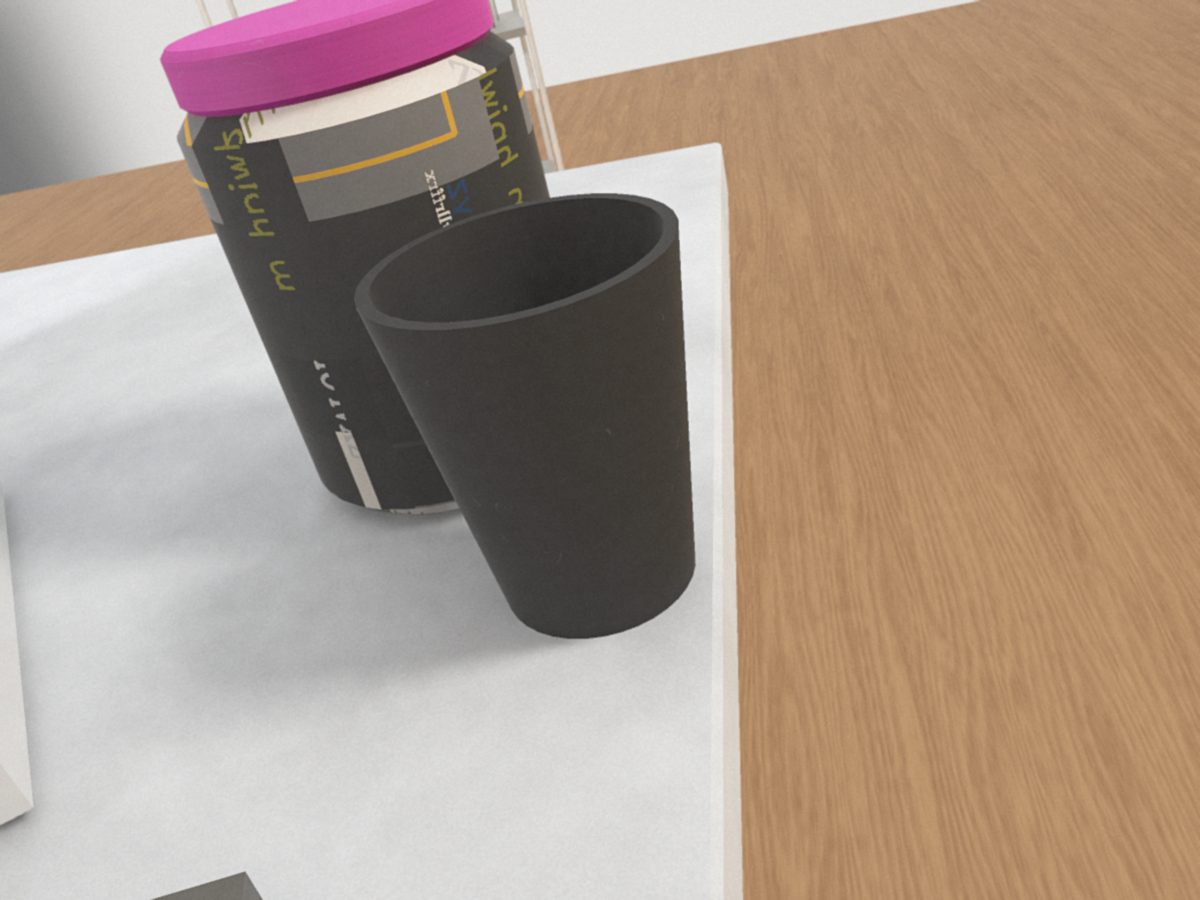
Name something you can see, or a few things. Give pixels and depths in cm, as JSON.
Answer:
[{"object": "jar", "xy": [344, 186], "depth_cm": 23.1}]

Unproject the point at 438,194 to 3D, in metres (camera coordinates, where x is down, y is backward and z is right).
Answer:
(-0.060, -0.239, -0.038)

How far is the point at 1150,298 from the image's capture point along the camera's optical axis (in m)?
1.810

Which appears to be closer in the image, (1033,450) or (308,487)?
(308,487)

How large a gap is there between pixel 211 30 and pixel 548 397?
151 millimetres

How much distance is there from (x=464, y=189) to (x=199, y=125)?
6.4 centimetres

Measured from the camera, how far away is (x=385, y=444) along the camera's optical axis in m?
0.267

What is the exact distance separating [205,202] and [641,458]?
0.134 m

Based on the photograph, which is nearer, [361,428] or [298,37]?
[298,37]

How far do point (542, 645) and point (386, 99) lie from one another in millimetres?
127

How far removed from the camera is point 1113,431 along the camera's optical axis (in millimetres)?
1504

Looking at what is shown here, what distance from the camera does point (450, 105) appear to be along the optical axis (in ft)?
0.766

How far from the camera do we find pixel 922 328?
74.54 inches

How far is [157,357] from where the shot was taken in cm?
43.8

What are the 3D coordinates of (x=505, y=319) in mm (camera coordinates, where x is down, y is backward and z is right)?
(-23, -177, -16)

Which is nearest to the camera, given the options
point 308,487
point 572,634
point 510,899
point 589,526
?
point 510,899

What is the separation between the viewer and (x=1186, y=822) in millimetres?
964

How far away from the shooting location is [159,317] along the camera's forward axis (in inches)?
19.02
